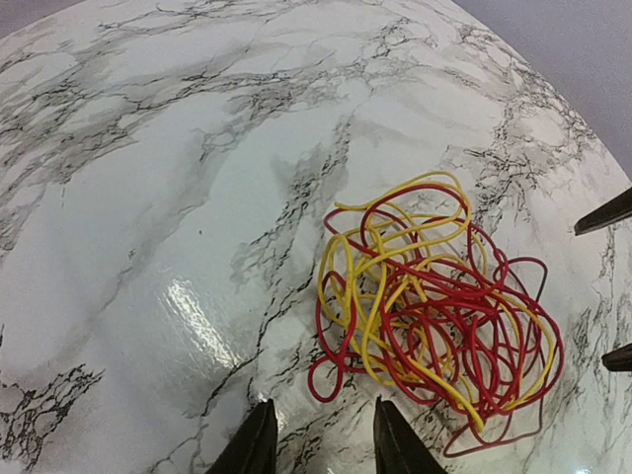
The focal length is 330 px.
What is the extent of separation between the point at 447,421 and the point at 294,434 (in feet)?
0.24

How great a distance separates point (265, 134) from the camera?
0.18 metres

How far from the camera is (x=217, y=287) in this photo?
13.8cm

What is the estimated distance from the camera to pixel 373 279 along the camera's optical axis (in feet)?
0.52

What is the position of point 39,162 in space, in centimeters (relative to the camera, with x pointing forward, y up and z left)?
(13.6, 4.5, 15.9)

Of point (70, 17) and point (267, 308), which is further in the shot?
point (70, 17)

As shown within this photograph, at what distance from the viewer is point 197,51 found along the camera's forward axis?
0.649 feet

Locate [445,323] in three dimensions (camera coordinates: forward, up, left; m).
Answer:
(0.155, -0.040, -0.061)

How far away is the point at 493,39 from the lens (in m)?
0.36

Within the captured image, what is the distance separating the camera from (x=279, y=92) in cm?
19.7

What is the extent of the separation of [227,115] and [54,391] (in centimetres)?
16.9

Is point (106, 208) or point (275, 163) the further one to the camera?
point (275, 163)

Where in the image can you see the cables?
(434,316)

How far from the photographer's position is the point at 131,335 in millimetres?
120

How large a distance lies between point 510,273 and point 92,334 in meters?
0.23

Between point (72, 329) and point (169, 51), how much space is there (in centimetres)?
19.0

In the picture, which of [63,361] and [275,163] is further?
[275,163]

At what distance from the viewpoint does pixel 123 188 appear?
0.14m
